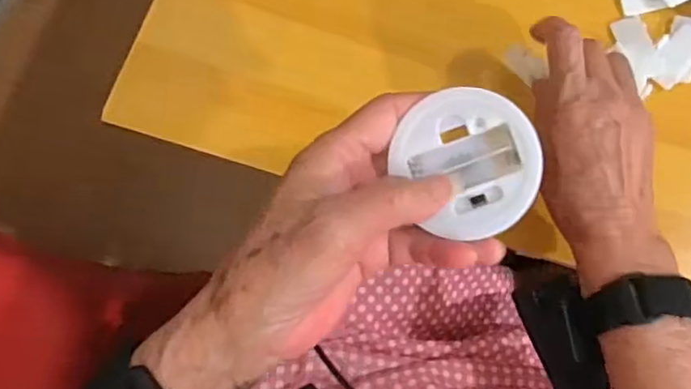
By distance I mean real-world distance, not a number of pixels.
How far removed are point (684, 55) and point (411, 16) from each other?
18.9 centimetres

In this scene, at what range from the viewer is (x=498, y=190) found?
0.28 meters

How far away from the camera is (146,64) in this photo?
1.370ft

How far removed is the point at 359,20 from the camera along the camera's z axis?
416mm

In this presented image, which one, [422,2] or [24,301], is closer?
[422,2]

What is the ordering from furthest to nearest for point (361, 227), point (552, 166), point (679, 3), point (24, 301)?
point (24, 301), point (679, 3), point (552, 166), point (361, 227)

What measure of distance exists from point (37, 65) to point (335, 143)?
834mm

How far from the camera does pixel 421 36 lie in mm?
411

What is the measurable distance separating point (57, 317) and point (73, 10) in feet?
1.79

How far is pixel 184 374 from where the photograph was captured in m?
0.26

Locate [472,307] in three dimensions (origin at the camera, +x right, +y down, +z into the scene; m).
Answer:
(0.095, 0.082, 0.454)

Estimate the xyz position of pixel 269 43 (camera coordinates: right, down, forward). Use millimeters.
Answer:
(-47, -99, 422)

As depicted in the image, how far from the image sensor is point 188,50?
0.42 m

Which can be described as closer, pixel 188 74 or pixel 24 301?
pixel 188 74

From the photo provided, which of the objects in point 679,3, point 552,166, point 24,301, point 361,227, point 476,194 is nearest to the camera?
point 361,227

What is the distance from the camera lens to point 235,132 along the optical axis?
0.41 m

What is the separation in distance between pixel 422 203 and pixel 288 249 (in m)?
0.06

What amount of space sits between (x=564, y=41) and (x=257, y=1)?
0.684 ft

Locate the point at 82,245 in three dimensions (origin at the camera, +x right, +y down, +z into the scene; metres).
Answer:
(-0.373, 0.071, 1.017)

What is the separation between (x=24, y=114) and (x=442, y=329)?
0.77 meters

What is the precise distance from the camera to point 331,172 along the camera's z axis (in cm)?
26.7

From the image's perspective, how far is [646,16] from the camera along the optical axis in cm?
40.7

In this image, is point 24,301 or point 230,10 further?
point 24,301
